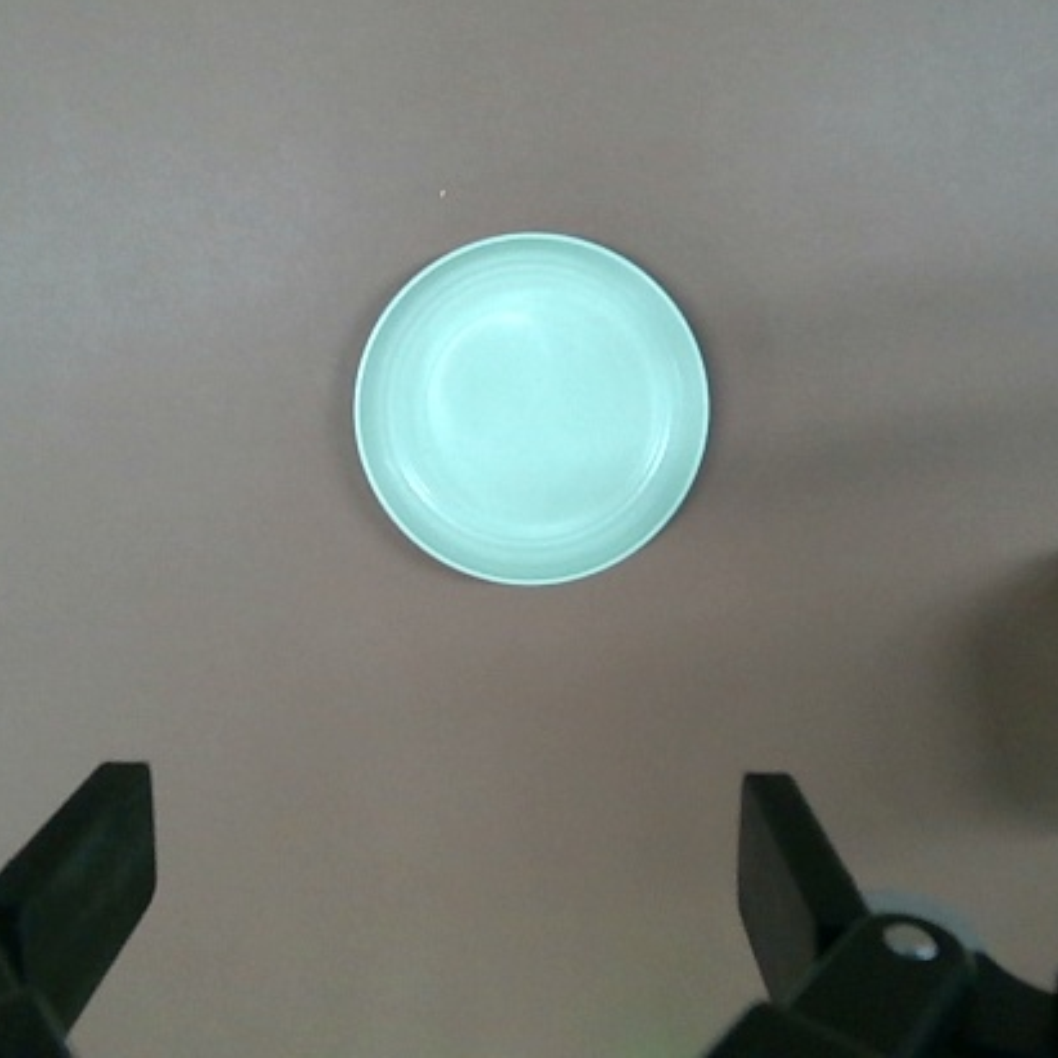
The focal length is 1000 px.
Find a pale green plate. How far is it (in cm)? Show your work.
Position in the image: (534, 382)
Endpoints: (356, 409), (706, 409)
Size in pixels = 706 - 356 = 350 px
Real size: about 18.8 cm
Distance from the camera = focal length * real size / size in pixels = 1000 * 18.8 / 350 = 53.7 cm
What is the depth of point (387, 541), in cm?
57.0
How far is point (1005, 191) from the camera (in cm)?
52.5
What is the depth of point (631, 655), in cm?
57.9
